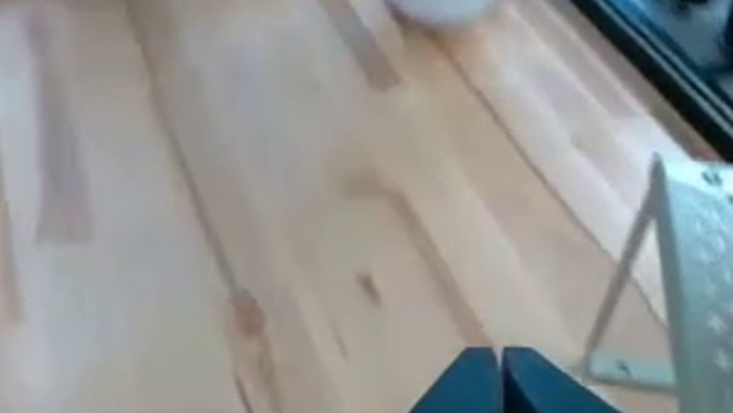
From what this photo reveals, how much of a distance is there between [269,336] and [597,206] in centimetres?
22.3

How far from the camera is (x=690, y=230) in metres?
0.295

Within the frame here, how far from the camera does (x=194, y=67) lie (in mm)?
572

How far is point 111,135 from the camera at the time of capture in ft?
1.694

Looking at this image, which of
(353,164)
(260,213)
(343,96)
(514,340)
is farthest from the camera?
(343,96)

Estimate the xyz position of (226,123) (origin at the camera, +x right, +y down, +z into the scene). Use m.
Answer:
(-0.089, -0.053, 0.531)

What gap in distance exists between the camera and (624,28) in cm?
62.8

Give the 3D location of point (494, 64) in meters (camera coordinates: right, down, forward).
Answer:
(0.098, -0.106, 0.600)

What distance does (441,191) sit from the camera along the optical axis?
0.499 m

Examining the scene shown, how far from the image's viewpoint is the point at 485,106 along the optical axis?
1.853 feet

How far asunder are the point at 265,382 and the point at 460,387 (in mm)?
317

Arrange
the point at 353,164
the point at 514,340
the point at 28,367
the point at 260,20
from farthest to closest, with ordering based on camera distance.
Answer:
the point at 260,20 → the point at 353,164 → the point at 514,340 → the point at 28,367

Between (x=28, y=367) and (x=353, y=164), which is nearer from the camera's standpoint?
(x=28, y=367)

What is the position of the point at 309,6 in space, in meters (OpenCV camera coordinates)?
(-0.043, -0.155, 0.638)

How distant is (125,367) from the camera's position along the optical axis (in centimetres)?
39.6

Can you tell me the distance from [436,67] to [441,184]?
125 millimetres

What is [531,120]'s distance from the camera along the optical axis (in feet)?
1.827

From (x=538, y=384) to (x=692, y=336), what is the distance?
194 mm

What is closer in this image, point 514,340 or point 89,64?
point 514,340

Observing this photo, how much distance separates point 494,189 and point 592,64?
0.174 meters

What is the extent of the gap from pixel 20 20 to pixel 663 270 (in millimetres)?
491

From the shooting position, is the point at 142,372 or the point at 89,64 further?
the point at 89,64

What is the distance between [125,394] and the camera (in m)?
0.385
